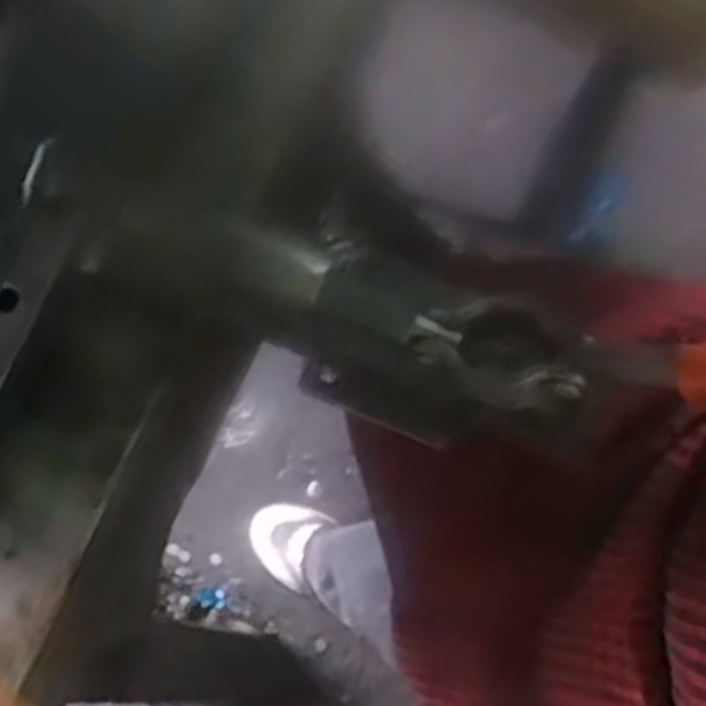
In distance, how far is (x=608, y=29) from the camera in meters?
1.073

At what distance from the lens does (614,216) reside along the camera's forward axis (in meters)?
1.217

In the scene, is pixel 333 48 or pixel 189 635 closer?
pixel 189 635

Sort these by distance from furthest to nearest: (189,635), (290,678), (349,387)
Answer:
1. (290,678)
2. (189,635)
3. (349,387)

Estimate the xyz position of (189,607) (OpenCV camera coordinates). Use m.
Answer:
(-0.187, 0.290, 1.179)

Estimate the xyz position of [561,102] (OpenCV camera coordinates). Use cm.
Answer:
(23.8, -28.6, 117.4)

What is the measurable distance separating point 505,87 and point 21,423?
0.813m

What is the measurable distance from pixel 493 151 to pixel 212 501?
0.528 meters

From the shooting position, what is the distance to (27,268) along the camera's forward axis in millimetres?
478

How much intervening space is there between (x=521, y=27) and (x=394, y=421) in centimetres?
73.7

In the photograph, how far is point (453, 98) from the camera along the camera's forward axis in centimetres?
116.7

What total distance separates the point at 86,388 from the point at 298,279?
14.2 cm

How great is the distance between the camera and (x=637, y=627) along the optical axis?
501mm

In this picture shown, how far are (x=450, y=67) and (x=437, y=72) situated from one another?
15mm

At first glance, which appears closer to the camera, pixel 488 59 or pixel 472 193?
pixel 488 59

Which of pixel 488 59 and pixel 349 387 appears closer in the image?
pixel 349 387

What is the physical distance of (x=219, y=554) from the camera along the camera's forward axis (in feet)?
3.915

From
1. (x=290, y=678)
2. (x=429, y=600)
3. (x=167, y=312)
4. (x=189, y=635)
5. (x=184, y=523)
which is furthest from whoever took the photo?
(x=184, y=523)

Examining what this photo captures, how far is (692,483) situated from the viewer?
1.592 ft

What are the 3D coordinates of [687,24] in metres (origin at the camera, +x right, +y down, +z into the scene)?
(0.355, -0.348, 1.089)

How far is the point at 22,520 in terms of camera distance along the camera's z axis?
483 millimetres

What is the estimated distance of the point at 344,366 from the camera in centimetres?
44.8

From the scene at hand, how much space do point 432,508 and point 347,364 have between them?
290mm
